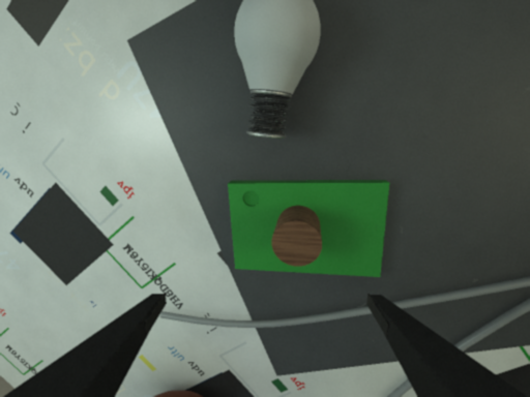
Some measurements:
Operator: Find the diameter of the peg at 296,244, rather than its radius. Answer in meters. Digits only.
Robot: 0.032
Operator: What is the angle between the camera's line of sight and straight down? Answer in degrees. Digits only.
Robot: 19
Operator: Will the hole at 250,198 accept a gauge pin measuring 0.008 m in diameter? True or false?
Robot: true
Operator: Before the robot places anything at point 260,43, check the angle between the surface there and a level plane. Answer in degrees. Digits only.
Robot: 27
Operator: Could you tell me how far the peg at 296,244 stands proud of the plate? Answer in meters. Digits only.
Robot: 0.031
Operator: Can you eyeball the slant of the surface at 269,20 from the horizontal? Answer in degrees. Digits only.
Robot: 2
